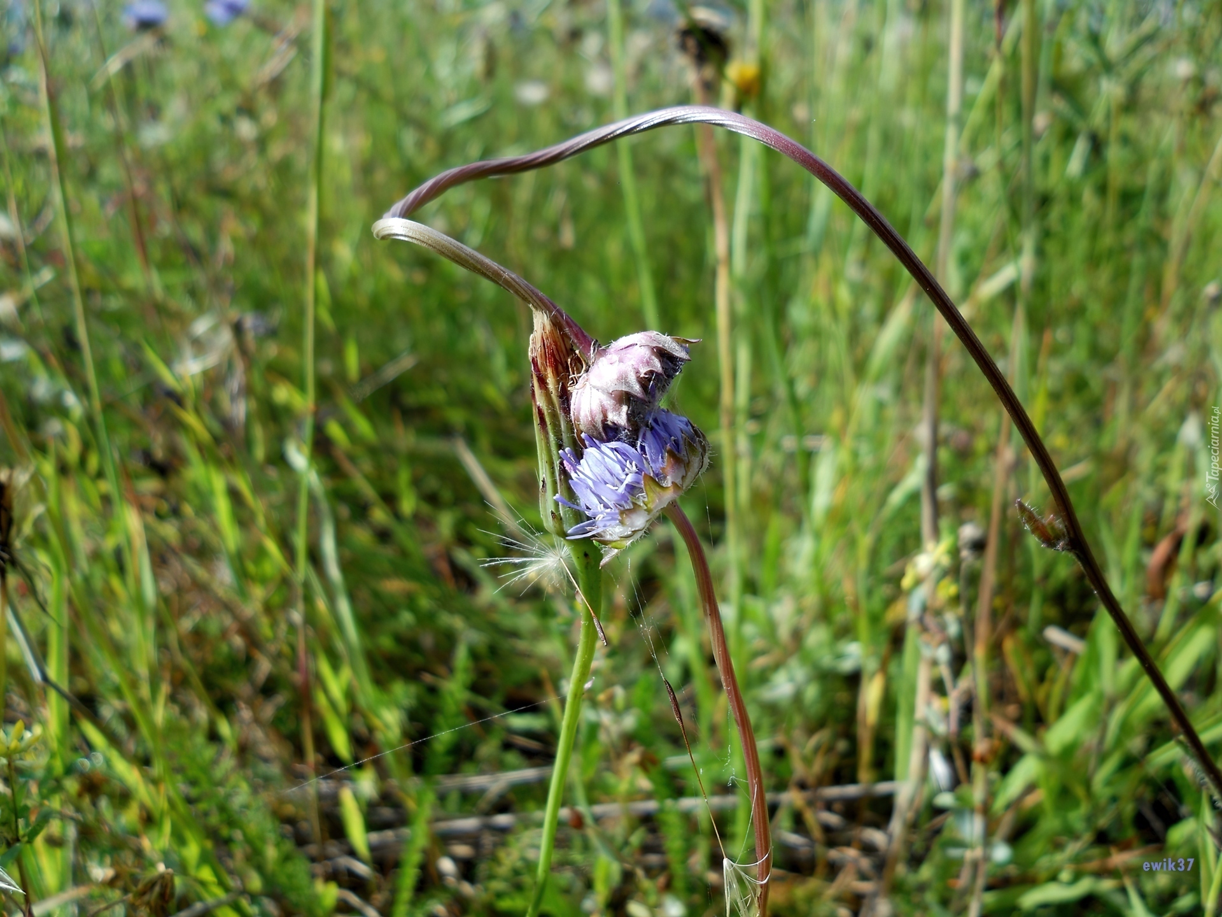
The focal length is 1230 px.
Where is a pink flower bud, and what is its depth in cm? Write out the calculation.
Pixel: (626, 383)
Opposite edges: (577, 429), (686, 337)
Size in the image = √((686 - 577)² + (429 - 337)²) = 143 px
Actual size ≈ 1.6 cm
Depth = focal length · actual size / size in the image = 1230 · 1.6 / 143 = 13.8 cm
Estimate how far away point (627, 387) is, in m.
0.135
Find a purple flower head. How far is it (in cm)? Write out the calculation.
Pixel: (632, 478)
Opposite edges: (567, 533), (699, 430)
Size in the image = √((699 - 567)² + (533 - 430)²) = 167 px
Actual size ≈ 1.9 cm
Depth = focal length · actual size / size in the image = 1230 · 1.9 / 167 = 14.0 cm
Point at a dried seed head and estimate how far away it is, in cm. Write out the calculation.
Pixel: (554, 414)
Opposite edges: (547, 314), (559, 535)
Size in the image = √((559 - 547)² + (535 - 314)²) = 221 px
Actual size ≈ 2.6 cm
Depth = focal length · actual size / size in the image = 1230 · 2.6 / 221 = 14.5 cm
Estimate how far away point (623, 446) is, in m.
0.137
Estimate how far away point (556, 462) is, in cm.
14.5
